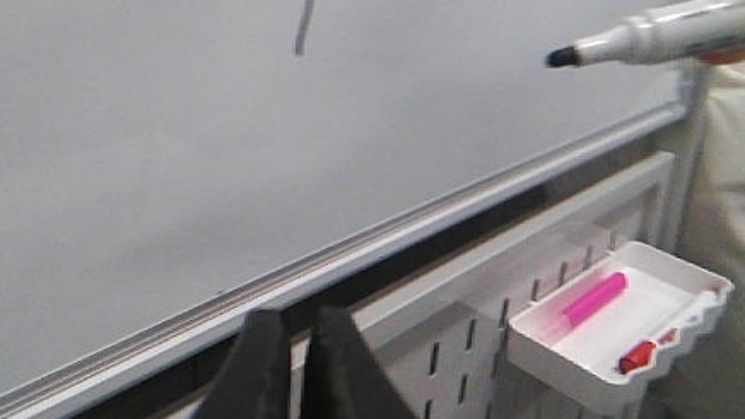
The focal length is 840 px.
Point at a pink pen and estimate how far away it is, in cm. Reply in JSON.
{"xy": [614, 284], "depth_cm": 67.2}
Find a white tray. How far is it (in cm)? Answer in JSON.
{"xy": [670, 301], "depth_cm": 66.6}
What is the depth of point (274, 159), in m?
0.363
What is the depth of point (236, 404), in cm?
8.6
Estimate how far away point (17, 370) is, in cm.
29.9
